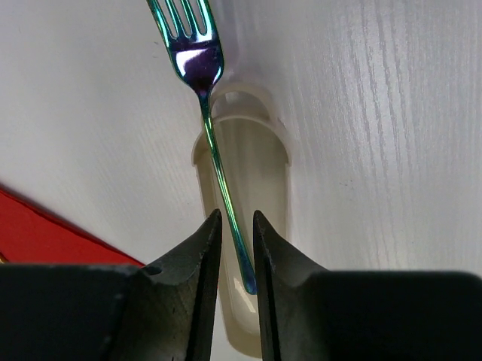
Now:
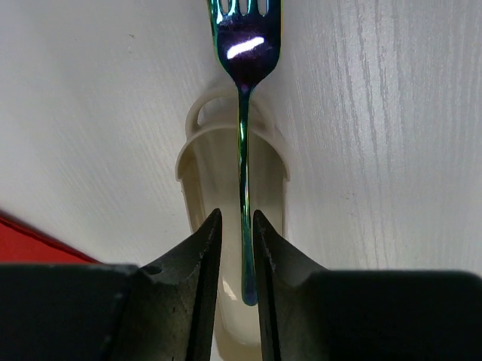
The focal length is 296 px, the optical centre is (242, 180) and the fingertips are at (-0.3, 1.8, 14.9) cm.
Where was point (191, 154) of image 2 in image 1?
[205, 145]
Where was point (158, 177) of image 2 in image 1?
[175, 167]
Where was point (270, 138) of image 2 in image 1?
[274, 128]
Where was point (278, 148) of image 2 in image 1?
[281, 137]
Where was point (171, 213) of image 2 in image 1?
[187, 203]
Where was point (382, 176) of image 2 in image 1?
[376, 163]
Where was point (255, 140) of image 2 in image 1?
[262, 129]
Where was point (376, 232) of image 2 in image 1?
[375, 218]
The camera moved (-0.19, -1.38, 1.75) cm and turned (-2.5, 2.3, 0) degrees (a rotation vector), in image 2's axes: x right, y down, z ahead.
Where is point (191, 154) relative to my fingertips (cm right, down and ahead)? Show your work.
Same point in image 1: (205, 145)
Lens distortion: small
Corrected for the turn = (205, 145) rotated by (2.5, -2.3, 0) degrees = (193, 132)
Disparity in y = 132 - 154 = -22 px
Pixels from centre = 132 - 180 = -48 px
Depth = (focal length × move down - pixels from centre × move ahead) / disparity = (296 × (-1.38) - (-48) × 1.75) / (-22) = (-408.48 - (-84)) / (-22) = -324.48 / (-22) = 14.7 cm
Right of the camera = (x - centre x) × depth / focal length = (191 - 242) × 14.7 / 296 = -2.5 cm
Down from the camera = (y - centre y) × depth / focal length = (154 - 180) × 14.7 / 296 = -1.3 cm
Offset = (right, down, depth) - fingertips = (-2.5, -1.3, 14.7) - (-0.3, 1.8, 14.9) = (-2.2, -3.1, -0.2) cm
Is that point where the fingertips would close? no
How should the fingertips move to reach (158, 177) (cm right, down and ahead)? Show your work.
Same point in image 1: (175, 167)
Lens distortion: small
Corrected for the turn = (175, 167) rotated by (2.5, -2.3, 0) degrees = (162, 154)
Disparity in y = 154 - 177 = -23 px
Pixels from centre = 154 - 180 = -26 px
Depth = (focal length × move down - pixels from centre × move ahead) / disparity = (296 × (-1.38) - (-26) × 1.75) / (-23) = (-408.48 - (-45.5)) / (-23) = -362.98 / (-23) = 15.8 cm
Right of the camera = (x - centre x) × depth / focal length = (158 - 242) × 15.8 / 296 = -4.5 cm
Down from the camera = (y - centre y) × depth / focal length = (177 - 180) × 15.8 / 296 = -0.2 cm
Offset = (right, down, depth) - fingertips = (-4.5, -0.2, 15.8) - (-0.3, 1.8, 14.9) = (-4.2, -2.0, 0.9) cm
Is that point where the fingertips would close? no
